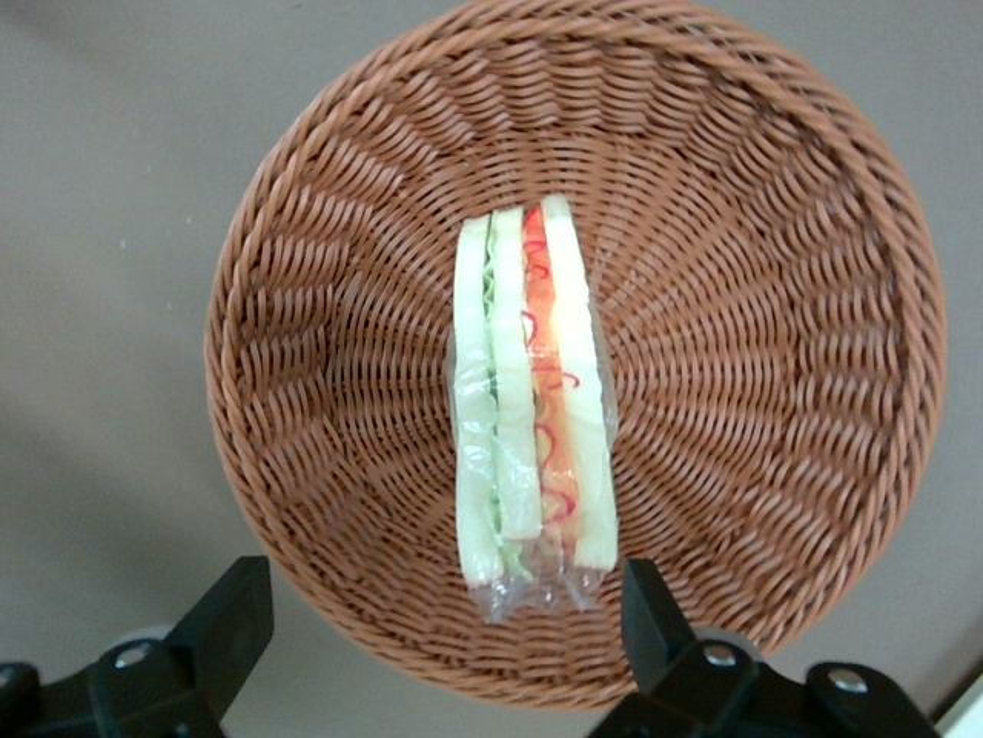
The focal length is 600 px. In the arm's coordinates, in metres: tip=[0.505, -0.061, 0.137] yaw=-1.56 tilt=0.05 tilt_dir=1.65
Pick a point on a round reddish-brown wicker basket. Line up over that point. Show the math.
Round reddish-brown wicker basket: at (759, 257)
Spot straight below the gripper: (456, 547)
Gap right in the image ≈ 0.125 m
Gap up in the image ≈ 0.086 m
Image right, in the arm's axes = (cos(yaw), sin(yaw)) = (cos(-1.56), sin(-1.56)) = (0.011, -1.000)
Image up, in the arm's axes = (-sin(yaw), cos(yaw)) = (1.000, 0.011)
Move = gap right * image right + gap up * image up = 0.125 * (0.011, -1.000) + 0.086 * (1.000, 0.011) = (0.087, -0.124) m
Target = tip + move = (0.505, -0.061) + (0.087, -0.124) = (0.592, -0.185) m
Distance to move = sqrt(0.087^2 + (-0.124)^2) = 0.151 m
Lined up before moving (within 0.02 m)? 0.151 >= 0.02, so no
